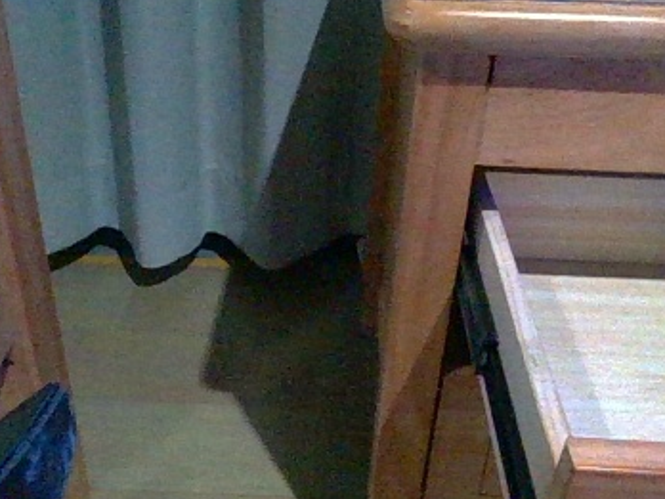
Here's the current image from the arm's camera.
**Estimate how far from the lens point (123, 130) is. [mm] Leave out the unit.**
925

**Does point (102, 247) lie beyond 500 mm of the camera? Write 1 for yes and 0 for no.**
1

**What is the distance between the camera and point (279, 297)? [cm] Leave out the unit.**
99.0

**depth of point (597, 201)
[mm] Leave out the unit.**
453

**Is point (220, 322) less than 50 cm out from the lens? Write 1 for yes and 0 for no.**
0

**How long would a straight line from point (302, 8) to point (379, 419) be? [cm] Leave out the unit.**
48.7

